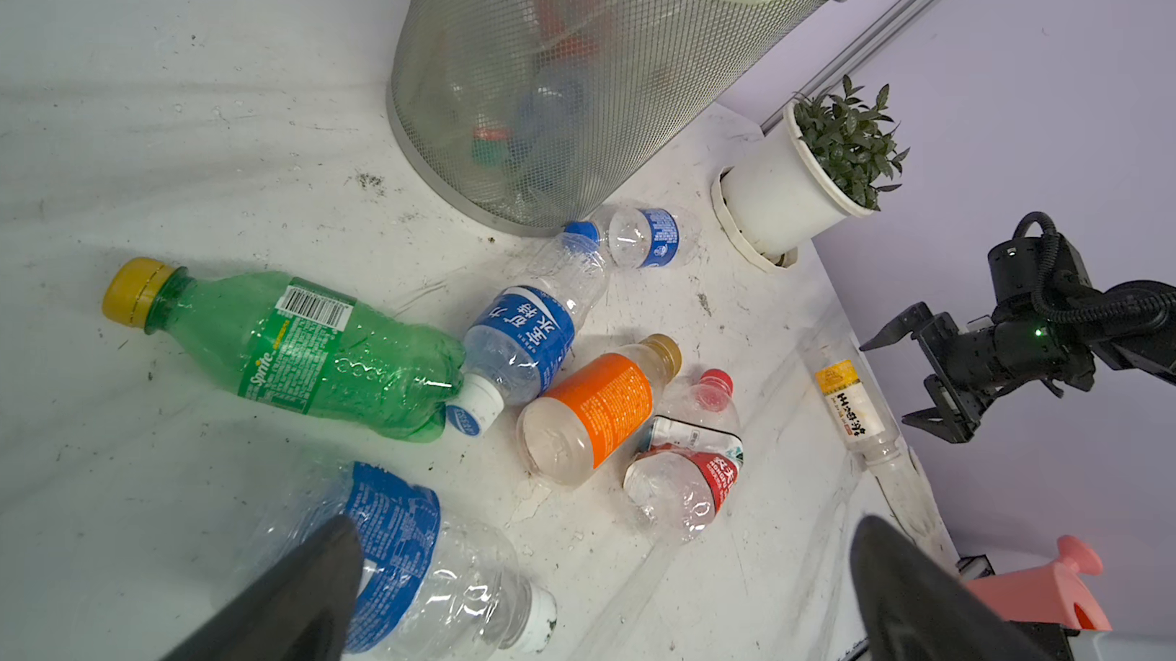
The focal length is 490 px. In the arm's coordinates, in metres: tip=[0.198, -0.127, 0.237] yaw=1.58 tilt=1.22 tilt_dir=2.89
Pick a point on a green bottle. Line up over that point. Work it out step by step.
Green bottle: at (299, 348)
Going straight down, the gripper lands at: (334, 632)
Gap right in the image ~ -0.061 m
Gap up in the image ~ 0.100 m
Image right, in the arm's axes = (cos(yaw), sin(yaw)) = (cos(1.58), sin(1.58)) = (-0.009, 1.000)
Image up, in the arm's axes = (-sin(yaw), cos(yaw)) = (-1.000, -0.009)
Move = gap right * image right + gap up * image up = -0.061 * (-0.009, 1.000) + 0.100 * (-1.000, -0.009) = (-0.099, -0.062) m
New position = tip + move = (0.198, -0.127) + (-0.099, -0.062) = (0.099, -0.189) m
Length of the move = sqrt((-0.099)**2 + (-0.062)**2) = 0.117 m
Already lined up (within 0.02 m)? 0.117 >= 0.02, so no
